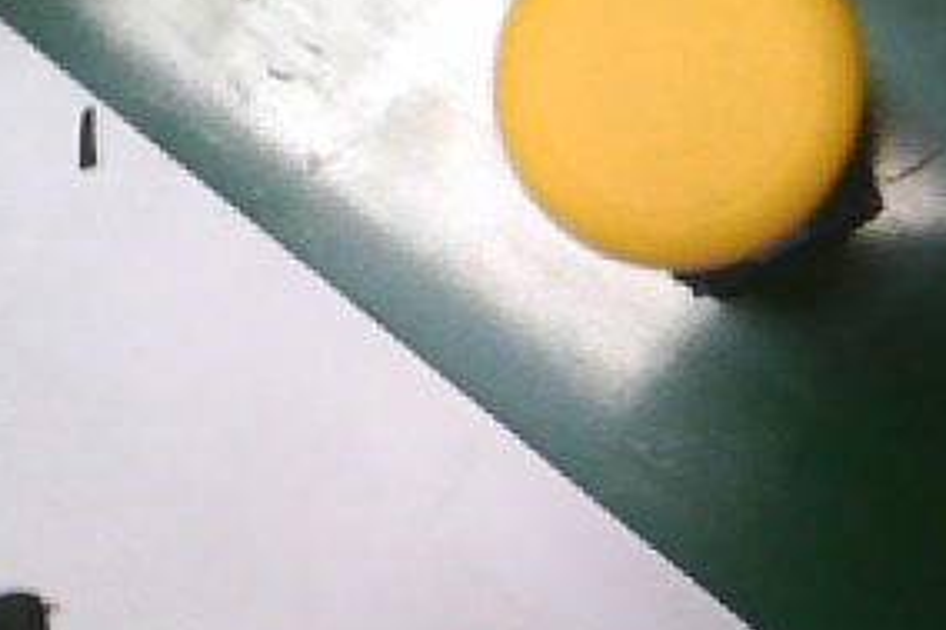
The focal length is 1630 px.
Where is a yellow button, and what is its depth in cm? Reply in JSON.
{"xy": [681, 45], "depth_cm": 15.5}
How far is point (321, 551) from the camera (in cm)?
30.4
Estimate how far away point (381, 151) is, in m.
0.235
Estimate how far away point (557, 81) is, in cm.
15.8
